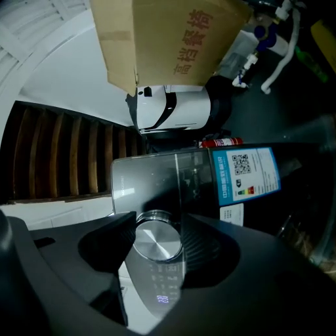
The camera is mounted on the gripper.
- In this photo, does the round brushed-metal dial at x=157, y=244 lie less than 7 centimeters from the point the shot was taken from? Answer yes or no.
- no
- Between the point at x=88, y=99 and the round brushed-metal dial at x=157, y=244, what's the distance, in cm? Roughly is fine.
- Best guess: 166 centimeters.
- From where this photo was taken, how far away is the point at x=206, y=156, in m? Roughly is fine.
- The depth is 0.12 meters.
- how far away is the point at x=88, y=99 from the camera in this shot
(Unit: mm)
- The camera is 920 millimeters from the point at x=88, y=99.
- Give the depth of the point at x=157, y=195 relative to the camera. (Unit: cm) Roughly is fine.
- Looks like 12 centimeters.
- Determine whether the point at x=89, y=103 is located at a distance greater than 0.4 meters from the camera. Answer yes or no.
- yes
